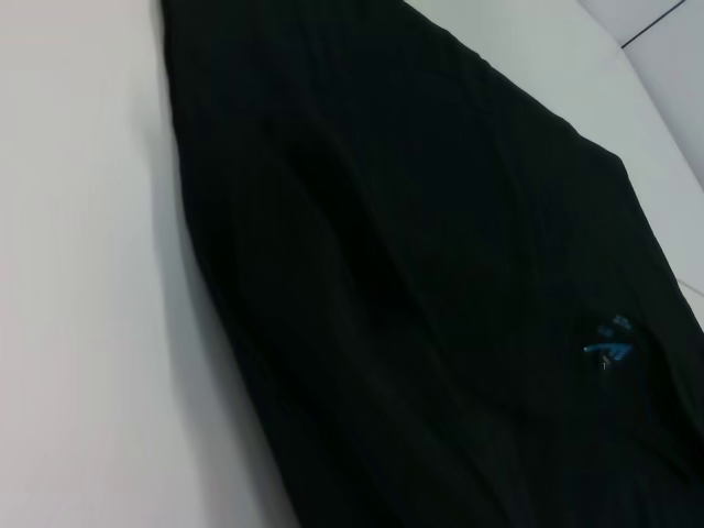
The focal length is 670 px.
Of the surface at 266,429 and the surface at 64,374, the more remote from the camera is the surface at 266,429.
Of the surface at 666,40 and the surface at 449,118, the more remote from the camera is the surface at 666,40.
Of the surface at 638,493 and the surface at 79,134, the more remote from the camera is the surface at 638,493.
